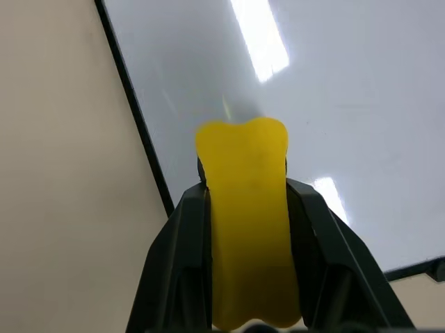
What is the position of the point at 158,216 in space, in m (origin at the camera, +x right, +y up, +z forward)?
(-0.027, -0.023, 0.124)

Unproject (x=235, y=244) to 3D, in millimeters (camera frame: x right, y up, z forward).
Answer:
(5, -22, 77)

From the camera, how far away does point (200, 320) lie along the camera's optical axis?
0.209 ft

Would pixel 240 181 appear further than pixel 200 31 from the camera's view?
No

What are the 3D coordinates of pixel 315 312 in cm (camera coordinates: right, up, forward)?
(2.3, -3.5, 6.5)

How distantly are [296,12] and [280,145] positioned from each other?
0.218 ft

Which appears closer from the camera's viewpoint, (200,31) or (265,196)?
(265,196)

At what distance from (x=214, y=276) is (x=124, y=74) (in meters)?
0.096

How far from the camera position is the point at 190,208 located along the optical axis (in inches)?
2.96

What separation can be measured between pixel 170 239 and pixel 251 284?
2.6cm

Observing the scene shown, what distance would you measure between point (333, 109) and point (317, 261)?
0.244 feet

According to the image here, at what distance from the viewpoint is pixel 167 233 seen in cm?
6.9

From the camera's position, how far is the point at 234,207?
0.079 meters

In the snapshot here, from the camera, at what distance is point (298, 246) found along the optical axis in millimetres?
72

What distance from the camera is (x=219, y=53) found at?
118 mm

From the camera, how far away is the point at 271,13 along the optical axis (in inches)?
4.49

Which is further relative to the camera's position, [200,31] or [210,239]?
[200,31]

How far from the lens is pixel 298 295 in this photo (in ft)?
0.240

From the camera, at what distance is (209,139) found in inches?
3.41

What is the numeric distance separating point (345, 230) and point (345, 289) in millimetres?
14
